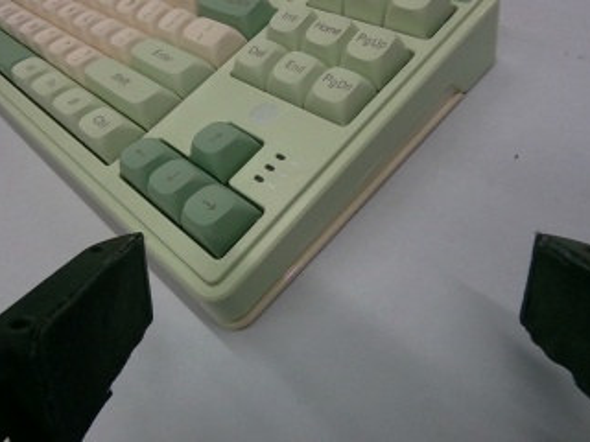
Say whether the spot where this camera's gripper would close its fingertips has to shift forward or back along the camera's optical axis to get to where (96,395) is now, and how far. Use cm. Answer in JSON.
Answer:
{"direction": "back", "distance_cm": 4.2}

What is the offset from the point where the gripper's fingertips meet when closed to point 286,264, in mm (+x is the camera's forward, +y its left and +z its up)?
(10, 12, -7)

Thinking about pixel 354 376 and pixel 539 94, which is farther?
pixel 539 94

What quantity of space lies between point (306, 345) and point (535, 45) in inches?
6.16

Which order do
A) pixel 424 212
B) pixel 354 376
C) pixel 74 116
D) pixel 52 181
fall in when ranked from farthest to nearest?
pixel 52 181
pixel 74 116
pixel 424 212
pixel 354 376

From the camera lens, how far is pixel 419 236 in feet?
0.422

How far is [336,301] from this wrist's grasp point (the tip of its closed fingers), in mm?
21

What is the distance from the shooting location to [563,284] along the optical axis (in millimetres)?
73

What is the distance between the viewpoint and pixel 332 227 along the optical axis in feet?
0.433

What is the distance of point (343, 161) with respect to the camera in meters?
0.122

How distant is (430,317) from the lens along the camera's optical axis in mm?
114

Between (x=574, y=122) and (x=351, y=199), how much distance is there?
86 millimetres

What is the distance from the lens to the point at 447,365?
0.106 meters

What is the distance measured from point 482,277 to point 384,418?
1.94 inches

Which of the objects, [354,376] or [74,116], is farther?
[74,116]

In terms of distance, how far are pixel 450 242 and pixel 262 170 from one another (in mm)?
63

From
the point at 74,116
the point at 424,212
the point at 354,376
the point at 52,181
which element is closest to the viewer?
the point at 354,376

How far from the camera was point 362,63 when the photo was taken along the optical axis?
131mm

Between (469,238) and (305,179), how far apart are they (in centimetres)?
5.5

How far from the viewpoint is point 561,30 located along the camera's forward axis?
0.169 meters

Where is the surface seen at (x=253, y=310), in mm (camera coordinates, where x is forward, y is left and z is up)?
(121, 12, -27)

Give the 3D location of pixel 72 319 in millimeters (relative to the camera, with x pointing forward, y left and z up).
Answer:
(64, 35, -16)

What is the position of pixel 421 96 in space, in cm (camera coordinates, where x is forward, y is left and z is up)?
(13.6, -4.3, 4.2)

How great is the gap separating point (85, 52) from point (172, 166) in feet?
0.319

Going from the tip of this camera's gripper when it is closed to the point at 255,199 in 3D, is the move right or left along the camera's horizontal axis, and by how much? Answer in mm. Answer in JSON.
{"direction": "left", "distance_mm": 21}

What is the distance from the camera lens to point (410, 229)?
131mm

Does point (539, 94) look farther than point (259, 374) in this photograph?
Yes
